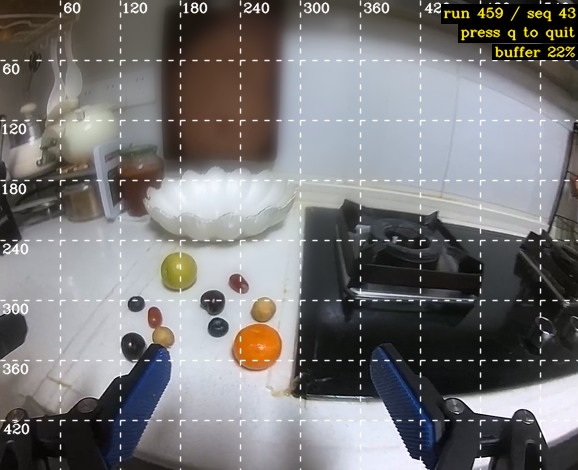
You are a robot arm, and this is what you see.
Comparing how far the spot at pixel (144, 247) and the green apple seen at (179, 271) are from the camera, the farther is the spot at pixel (144, 247).
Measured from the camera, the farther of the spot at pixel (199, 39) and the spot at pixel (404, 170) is the spot at pixel (404, 170).
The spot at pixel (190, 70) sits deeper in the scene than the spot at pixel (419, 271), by 19.4 centimeters.
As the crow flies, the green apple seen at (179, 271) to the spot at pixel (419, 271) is 29.8 centimeters.
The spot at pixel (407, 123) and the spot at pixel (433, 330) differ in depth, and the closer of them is the spot at pixel (433, 330).
